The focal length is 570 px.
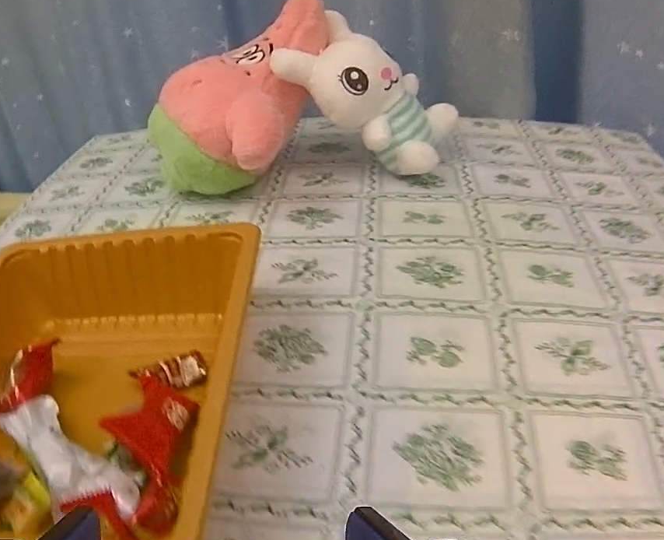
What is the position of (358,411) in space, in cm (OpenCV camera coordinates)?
(1.8, 8.6, 35.3)

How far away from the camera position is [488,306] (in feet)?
1.399

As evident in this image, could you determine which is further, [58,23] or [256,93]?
[58,23]

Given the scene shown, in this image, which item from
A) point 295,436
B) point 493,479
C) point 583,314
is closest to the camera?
point 493,479

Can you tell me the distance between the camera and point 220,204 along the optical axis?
1.910 feet

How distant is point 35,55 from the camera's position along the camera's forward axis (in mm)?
1031

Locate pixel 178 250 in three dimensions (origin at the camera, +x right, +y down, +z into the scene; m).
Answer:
(-0.112, -0.015, 0.420)

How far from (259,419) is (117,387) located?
107 mm

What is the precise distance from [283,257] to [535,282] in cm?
20.9

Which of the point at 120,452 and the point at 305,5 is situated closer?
the point at 120,452

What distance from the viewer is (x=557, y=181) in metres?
0.601

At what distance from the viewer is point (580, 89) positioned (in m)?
0.784

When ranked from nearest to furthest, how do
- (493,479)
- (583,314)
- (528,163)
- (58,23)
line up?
1. (493,479)
2. (583,314)
3. (528,163)
4. (58,23)

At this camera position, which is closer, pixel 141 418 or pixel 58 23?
pixel 141 418

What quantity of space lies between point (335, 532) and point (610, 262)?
0.341 meters

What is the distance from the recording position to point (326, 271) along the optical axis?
0.471 m

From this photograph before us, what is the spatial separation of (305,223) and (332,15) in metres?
0.246

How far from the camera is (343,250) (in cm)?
49.6

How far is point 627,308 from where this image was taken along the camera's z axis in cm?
42.1

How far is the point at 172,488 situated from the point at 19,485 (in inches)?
3.79

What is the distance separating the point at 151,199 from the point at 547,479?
1.575ft

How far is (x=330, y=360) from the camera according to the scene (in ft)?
1.285

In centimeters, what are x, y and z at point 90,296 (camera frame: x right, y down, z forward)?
(-18.9, 1.8, 43.2)
